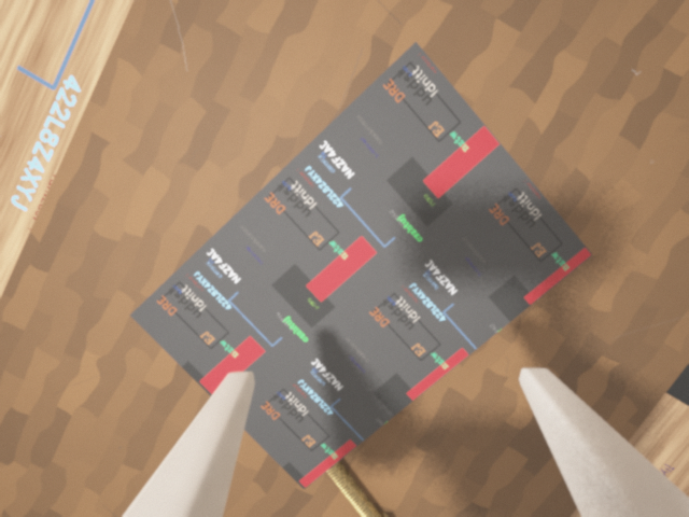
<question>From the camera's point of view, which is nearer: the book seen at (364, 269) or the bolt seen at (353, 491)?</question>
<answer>The book</answer>
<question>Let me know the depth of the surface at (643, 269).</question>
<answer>8 inches</answer>
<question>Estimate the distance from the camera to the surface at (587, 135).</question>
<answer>8 inches</answer>
